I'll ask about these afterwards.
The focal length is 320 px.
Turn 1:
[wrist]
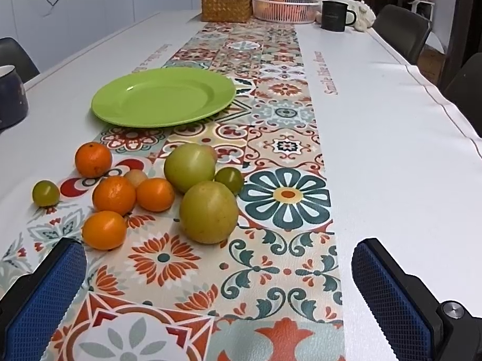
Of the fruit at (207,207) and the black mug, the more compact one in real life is the fruit.
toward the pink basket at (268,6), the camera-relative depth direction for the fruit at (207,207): farther
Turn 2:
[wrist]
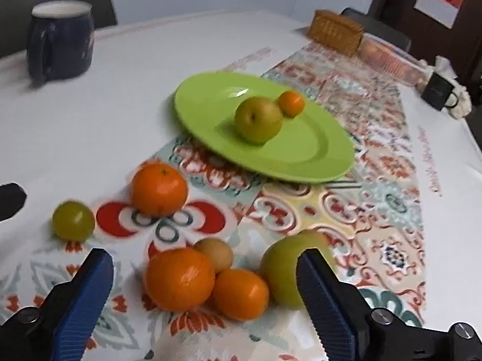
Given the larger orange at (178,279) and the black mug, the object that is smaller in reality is the larger orange.
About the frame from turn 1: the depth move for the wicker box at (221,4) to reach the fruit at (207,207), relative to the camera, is closer
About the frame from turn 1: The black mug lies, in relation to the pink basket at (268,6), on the left side of it in the image.
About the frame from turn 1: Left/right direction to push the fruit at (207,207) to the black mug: left.
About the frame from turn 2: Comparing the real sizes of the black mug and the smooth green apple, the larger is the black mug.
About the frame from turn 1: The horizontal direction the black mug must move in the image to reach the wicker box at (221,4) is right.
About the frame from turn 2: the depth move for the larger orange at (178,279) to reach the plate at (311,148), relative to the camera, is farther
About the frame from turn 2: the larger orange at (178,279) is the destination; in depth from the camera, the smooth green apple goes closer
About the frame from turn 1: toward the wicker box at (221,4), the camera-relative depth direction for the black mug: farther
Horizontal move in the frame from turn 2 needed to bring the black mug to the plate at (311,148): right.
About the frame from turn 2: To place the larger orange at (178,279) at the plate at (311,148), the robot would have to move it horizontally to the right in the image.
